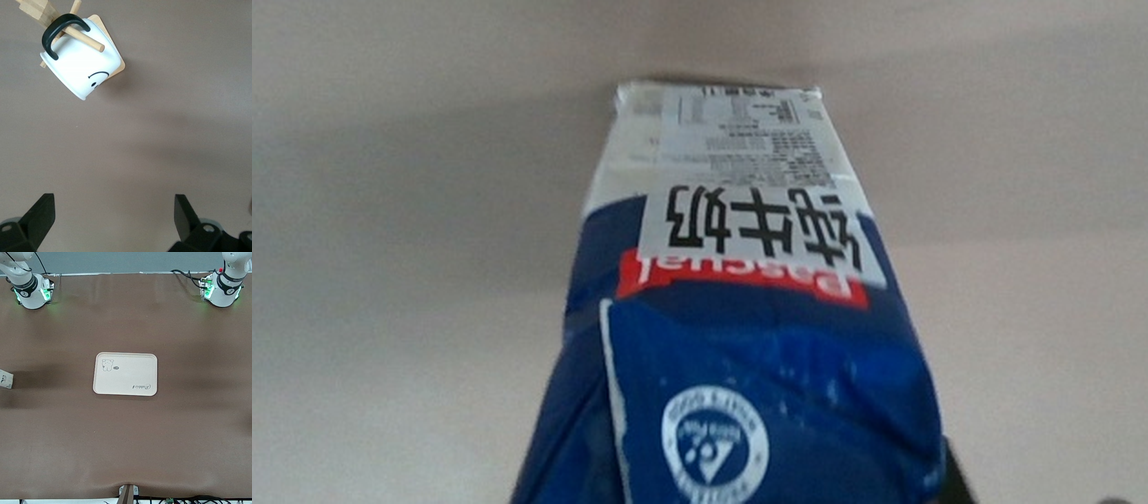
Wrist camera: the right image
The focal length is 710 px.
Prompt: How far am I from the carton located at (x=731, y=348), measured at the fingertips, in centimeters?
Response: 5.0

